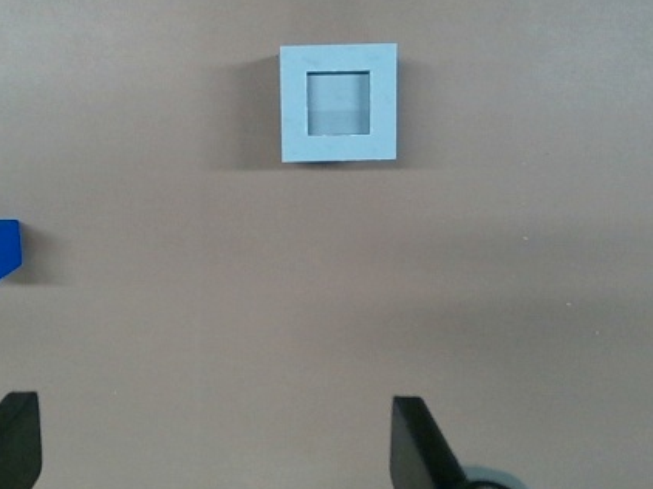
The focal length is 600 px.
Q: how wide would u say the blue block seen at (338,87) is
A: approx. 9.0 cm
